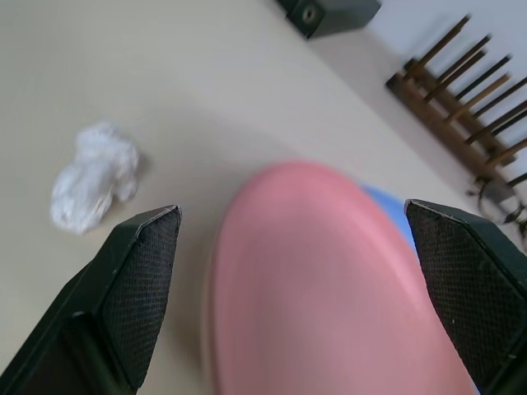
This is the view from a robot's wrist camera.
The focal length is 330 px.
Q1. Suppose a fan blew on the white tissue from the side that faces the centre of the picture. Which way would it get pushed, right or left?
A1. Left

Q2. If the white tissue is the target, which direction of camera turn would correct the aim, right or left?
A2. Left

